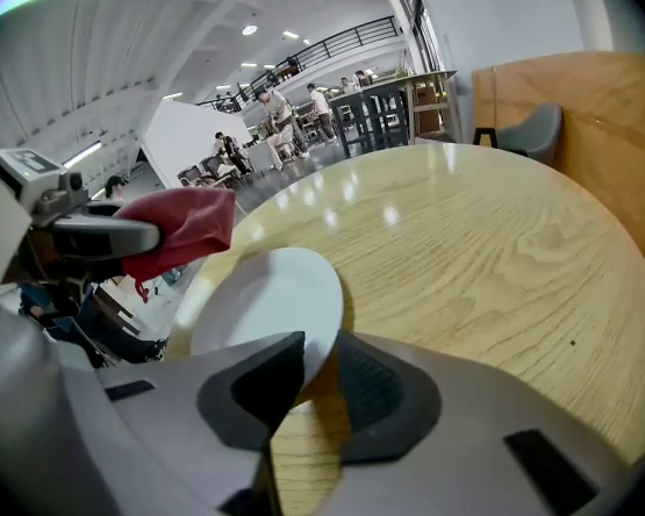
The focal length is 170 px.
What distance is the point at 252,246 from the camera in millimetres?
254

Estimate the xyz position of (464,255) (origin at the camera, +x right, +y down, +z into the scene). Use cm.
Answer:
(11.5, 0.0, 11.9)

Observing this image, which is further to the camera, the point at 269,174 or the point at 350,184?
the point at 269,174

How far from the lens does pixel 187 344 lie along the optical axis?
0.16 m

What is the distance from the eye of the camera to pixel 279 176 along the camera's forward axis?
10.358 ft

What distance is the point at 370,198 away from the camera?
229 mm

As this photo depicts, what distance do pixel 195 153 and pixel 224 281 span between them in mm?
5388

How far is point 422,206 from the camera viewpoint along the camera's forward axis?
0.583 feet

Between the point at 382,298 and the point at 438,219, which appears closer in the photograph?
the point at 382,298

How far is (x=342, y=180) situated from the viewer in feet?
1.02

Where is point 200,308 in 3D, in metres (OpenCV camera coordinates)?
(-0.157, 0.068, 0.196)

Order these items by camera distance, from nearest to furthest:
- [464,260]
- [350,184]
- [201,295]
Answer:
[464,260]
[201,295]
[350,184]

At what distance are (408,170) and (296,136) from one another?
153.76 inches

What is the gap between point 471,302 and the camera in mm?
95

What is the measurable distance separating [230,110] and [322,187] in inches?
247.08

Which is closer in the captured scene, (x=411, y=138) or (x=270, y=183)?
(x=411, y=138)

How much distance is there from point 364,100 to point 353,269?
2.32 m

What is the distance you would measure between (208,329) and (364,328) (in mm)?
149

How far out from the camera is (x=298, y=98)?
153.88 inches

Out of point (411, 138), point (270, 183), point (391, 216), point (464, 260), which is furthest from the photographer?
point (270, 183)

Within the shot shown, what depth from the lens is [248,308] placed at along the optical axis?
163 millimetres

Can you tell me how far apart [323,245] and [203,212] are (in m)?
0.14

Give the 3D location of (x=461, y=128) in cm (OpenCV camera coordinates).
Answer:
(132.7, -118.6, 111.3)
